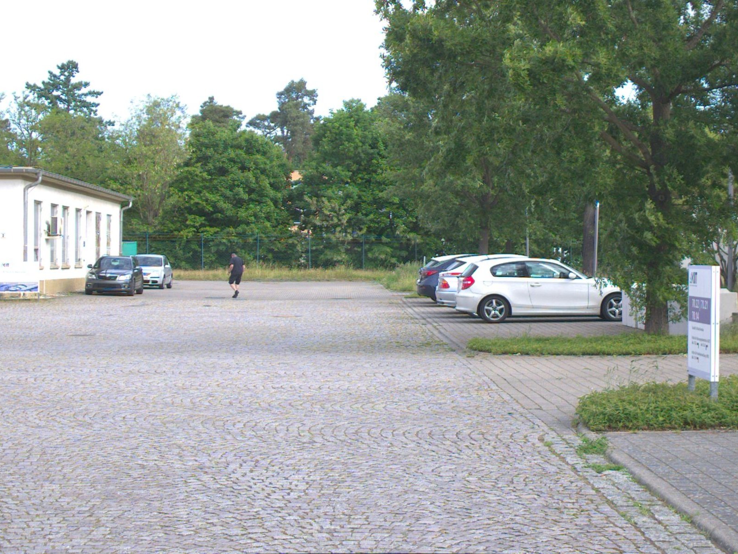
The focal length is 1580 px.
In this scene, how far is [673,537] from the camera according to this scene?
8440mm

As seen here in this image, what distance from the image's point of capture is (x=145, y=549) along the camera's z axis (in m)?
8.21

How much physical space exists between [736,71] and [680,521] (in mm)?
17153

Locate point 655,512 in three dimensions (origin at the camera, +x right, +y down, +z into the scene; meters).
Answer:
(1.67, 1.36, 9.21)

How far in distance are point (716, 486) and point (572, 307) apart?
24185 mm

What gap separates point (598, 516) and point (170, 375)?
10921mm

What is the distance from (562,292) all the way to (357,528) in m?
25.8

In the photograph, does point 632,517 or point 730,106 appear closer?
point 632,517

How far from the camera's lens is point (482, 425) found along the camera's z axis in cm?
1370

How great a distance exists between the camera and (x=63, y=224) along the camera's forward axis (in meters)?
56.0

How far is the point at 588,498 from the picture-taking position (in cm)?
975

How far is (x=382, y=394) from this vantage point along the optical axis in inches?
664

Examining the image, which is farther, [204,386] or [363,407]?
[204,386]

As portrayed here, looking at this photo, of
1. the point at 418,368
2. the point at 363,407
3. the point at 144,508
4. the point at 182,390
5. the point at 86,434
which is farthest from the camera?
the point at 418,368

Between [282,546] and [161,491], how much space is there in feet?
7.37

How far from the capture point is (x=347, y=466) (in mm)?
11440

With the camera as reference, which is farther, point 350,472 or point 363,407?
point 363,407

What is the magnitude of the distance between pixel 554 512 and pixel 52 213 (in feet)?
157

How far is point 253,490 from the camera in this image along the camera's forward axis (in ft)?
33.4

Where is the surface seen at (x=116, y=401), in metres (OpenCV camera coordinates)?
(-2.59, 1.26, 16.16)

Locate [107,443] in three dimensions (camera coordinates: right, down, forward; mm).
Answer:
(-2076, 1317, 12555)

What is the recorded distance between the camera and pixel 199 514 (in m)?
9.21

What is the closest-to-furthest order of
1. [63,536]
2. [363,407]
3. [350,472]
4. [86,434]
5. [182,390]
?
[63,536], [350,472], [86,434], [363,407], [182,390]
